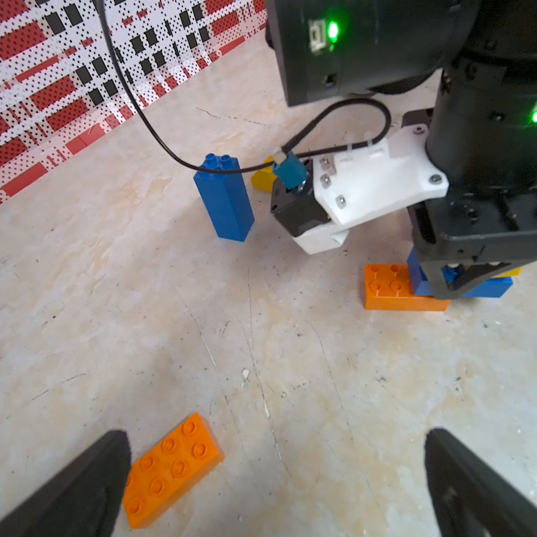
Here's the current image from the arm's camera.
Operator: If a reach ended at the lego at (182, 459) instead of the orange brick at (389, 282), which way must the arm go to fix it, left or right?
Robot: right
Operator: If this photo were turned upside down, would the lego at (182, 459) show up to the left or right of the blue brick at (502, 286)?
Robot: right
Operator: Should a gripper that must stay clear of the blue brick at (502, 286) avoid moving right from the orange brick at (389, 282), as seen by the camera?
Robot: yes
